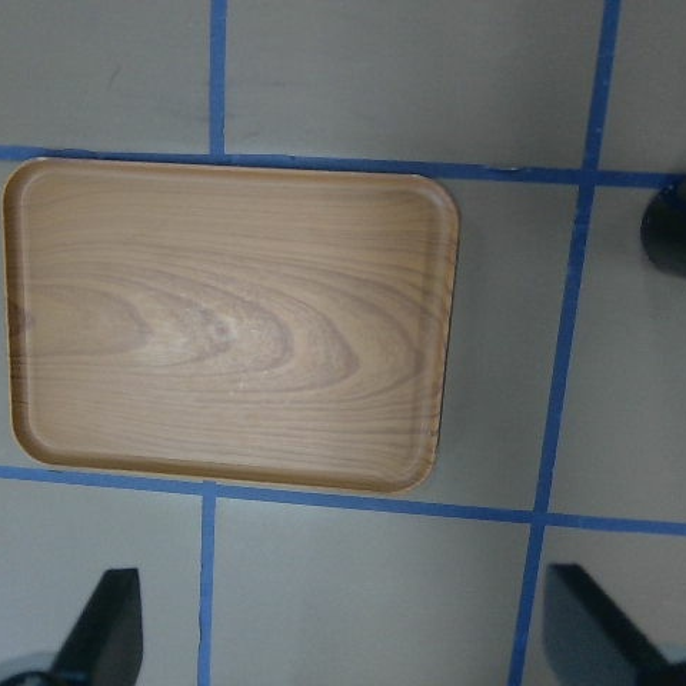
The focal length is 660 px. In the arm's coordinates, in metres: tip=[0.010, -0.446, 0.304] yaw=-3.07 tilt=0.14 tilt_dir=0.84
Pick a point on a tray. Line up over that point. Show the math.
Tray: pixel (220, 322)
Going straight down, the gripper lands at: (347, 339)
Error right in the image: about -0.089 m
Error up in the image: about 0.012 m
Image right, in the arm's axes = (cos(yaw), sin(yaw)) = (cos(-3.07), sin(-3.07)) = (-0.997, -0.072)
Image up, in the arm's axes = (-sin(yaw), cos(yaw)) = (0.072, -0.997)
Move = error right * image right + error up * image up = -0.089 * (-0.997, -0.072) + 0.012 * (0.072, -0.997) = (0.090, -0.006) m
New position = tip + move = (0.010, -0.446) + (0.090, -0.006) = (0.100, -0.452) m
Length of the move = sqrt(0.090^2 + (-0.006)^2) = 0.090 m
Lined up before the move (within 0.02 m)? 0.090 >= 0.02, so no
